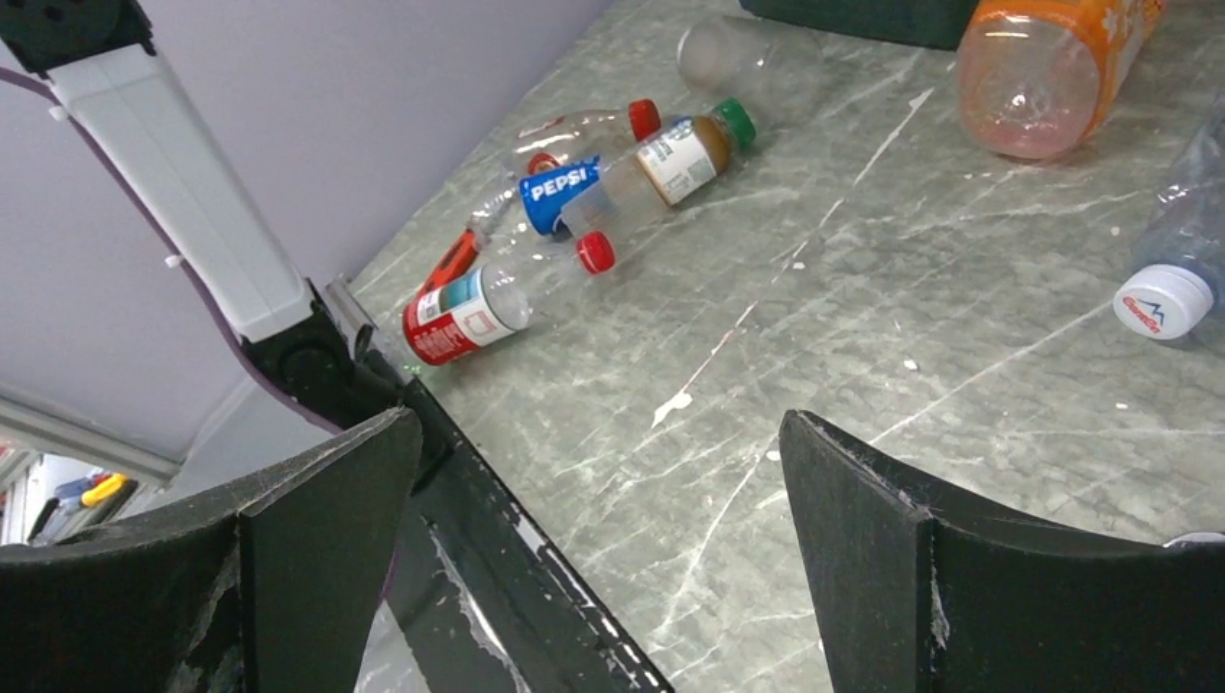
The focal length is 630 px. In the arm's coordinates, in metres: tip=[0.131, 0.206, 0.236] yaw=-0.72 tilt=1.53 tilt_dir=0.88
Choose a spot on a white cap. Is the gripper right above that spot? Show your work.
White cap: pixel (1163, 299)
Where the gripper would land: (845, 625)
Gap right in the image ≈ 0.174 m
Gap up in the image ≈ 0.108 m
Image right, in the arm's axes = (cos(yaw), sin(yaw)) = (cos(-0.72), sin(-0.72)) = (0.752, -0.659)
Image up, in the arm's axes = (-sin(yaw), cos(yaw)) = (0.659, 0.752)
Move = gap right × image right + gap up × image up = 0.174 × (0.752, -0.659) + 0.108 × (0.659, 0.752) = (0.202, -0.033) m
Target = tip + move = (0.131, 0.206) + (0.202, -0.033) = (0.333, 0.173) m
Distance to move = √(0.202² + (-0.033)²) = 0.205 m
Lined up (within 0.02 m)? 0.205 ≥ 0.02, so no
